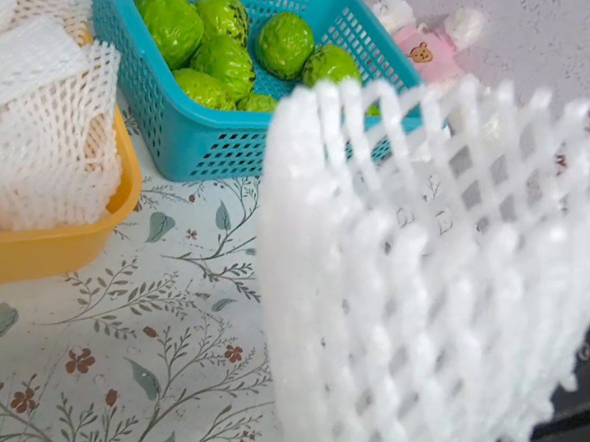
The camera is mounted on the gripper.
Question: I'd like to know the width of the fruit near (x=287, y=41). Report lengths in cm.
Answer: 6.1

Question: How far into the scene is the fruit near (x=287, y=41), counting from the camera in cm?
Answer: 54.0

